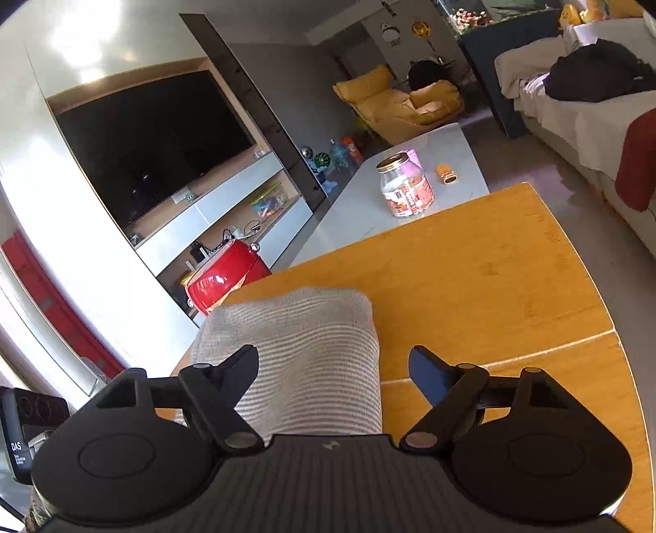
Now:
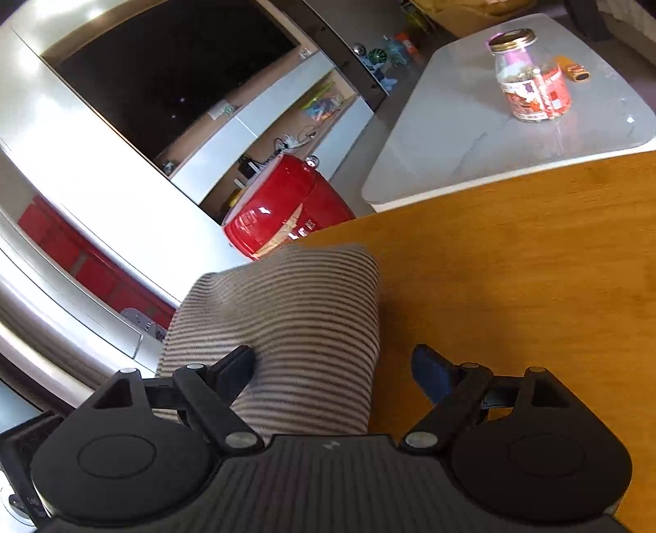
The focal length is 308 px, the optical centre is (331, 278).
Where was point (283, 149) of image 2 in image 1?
[231, 238]
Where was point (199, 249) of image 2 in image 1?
[153, 315]
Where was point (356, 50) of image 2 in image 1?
[303, 153]
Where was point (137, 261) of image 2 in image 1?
[98, 316]
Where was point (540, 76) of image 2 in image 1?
[408, 185]
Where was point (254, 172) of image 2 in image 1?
[204, 256]
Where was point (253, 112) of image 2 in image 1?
[209, 202]
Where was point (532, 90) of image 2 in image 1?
[401, 196]
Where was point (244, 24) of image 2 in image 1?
[213, 118]
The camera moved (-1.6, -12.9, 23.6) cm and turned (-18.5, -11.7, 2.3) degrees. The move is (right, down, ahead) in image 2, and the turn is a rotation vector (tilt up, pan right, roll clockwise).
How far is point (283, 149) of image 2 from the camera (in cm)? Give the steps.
Match in image 1: (231, 238)
Lens distortion: too large to triangulate
Depth by eye ≈ 208.1 cm
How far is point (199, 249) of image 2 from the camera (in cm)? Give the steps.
Match in image 1: (153, 315)
Lens distortion: too large to triangulate
Depth by eye ≈ 142.0 cm
